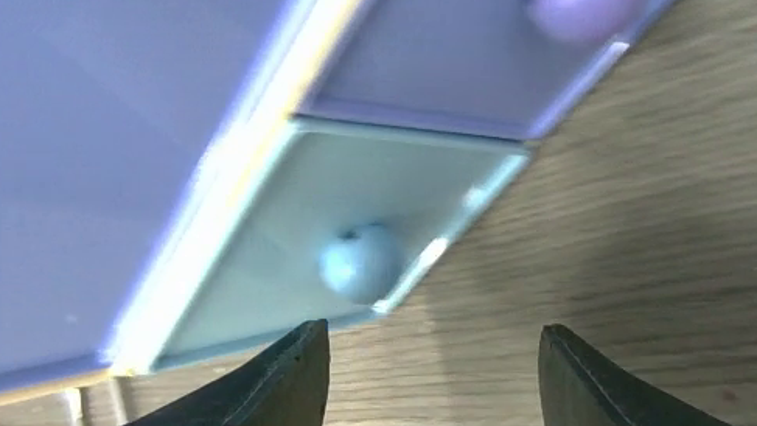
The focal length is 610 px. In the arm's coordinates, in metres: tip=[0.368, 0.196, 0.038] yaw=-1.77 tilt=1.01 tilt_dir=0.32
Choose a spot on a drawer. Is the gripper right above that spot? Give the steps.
Drawer: pixel (451, 53)
Going straight down, the gripper lands at: (491, 324)
Error right in the image ≈ 0.026 m, ignoring height (the point only appears left of the landing spot because of the viewpoint)
Error up in the image ≈ 0.058 m
Image right, in the arm's axes = (cos(yaw), sin(yaw)) = (cos(-1.77), sin(-1.77)) = (-0.198, -0.980)
Image up, in the arm's axes = (-sin(yaw), cos(yaw)) = (0.980, -0.198)
Move = error right × image right + error up × image up = 0.026 × (-0.198, -0.980) + 0.058 × (0.980, -0.198) = (0.052, -0.037) m
Goal = tip + move = (0.368, 0.196) + (0.052, -0.037) = (0.420, 0.159) m
Length of the move = √(0.052² + (-0.037)²) = 0.064 m
Lined up (within 0.02 m)? 0.064 ≥ 0.02, so no
